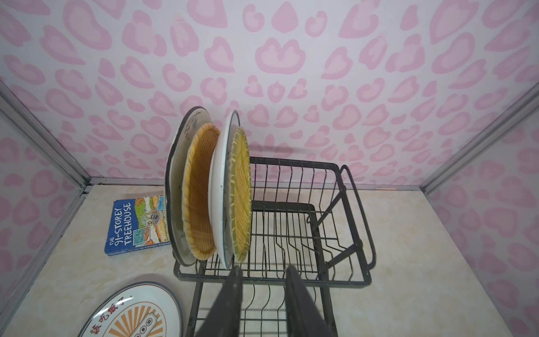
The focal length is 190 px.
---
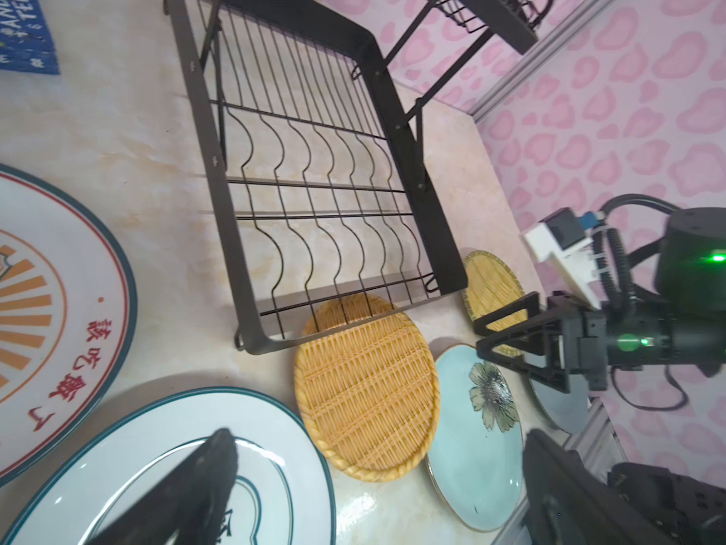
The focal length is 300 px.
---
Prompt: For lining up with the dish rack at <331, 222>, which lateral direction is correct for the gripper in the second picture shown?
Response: left

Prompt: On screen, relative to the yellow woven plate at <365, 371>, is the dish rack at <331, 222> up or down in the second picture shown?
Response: up

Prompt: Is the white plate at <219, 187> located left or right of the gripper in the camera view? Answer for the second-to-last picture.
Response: left

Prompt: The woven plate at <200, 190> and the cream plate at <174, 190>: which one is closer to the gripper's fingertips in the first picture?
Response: cream plate

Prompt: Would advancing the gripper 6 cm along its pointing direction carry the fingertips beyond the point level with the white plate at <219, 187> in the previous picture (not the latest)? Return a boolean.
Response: False

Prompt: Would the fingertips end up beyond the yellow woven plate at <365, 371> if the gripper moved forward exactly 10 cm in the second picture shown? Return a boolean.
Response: False

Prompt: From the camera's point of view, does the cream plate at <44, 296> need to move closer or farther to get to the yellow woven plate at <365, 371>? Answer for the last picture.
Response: farther

